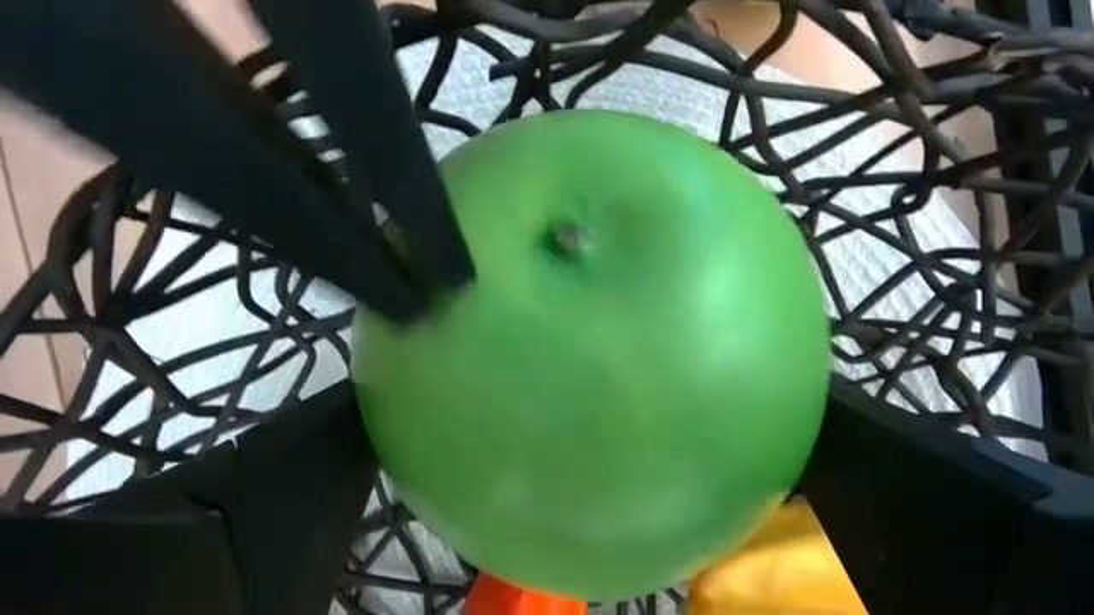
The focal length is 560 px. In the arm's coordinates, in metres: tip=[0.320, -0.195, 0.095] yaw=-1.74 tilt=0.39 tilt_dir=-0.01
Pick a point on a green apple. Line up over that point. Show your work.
Green apple: at (588, 342)
Spot straight below the gripper: (599, 403)
Offset right in the picture ~ -0.002 m
Offset up in the picture ~ 0.014 m
Picture right, in the arm's axes = (cos(yaw), sin(yaw)) = (cos(-1.74), sin(-1.74)) = (-0.168, -0.986)
Picture up, in the arm's axes = (-sin(yaw), cos(yaw)) = (0.986, -0.168)
Move = offset right * picture right + offset up * picture up = -0.002 * (-0.168, -0.986) + 0.014 * (0.986, -0.168) = (0.014, 0.000) m
Goal = tip + move = (0.320, -0.195) + (0.014, 0.000) = (0.334, -0.195) m
Distance to move = sqrt(0.014**2 + 0.000**2) = 0.014 m
Already lined up (within 0.02 m)? 0.014 < 0.02, so yes
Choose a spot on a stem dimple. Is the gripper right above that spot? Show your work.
Stem dimple: at (564, 240)
Spot straight below the gripper: (599, 403)
Offset right in the picture ~ -0.006 m
Offset up in the picture ~ 0.026 m
Picture right, in the arm's axes = (cos(yaw), sin(yaw)) = (cos(-1.74), sin(-1.74)) = (-0.168, -0.986)
Picture up, in the arm's axes = (-sin(yaw), cos(yaw)) = (0.986, -0.168)
Move = offset right * picture right + offset up * picture up = -0.006 * (-0.168, -0.986) + 0.026 * (0.986, -0.168) = (0.027, 0.002) m
Goal = tip + move = (0.320, -0.195) + (0.027, 0.002) = (0.347, -0.193) m
Distance to move = sqrt(0.027**2 + 0.002**2) = 0.027 m
Lined up (within 0.02 m)? 0.027 >= 0.02, so no
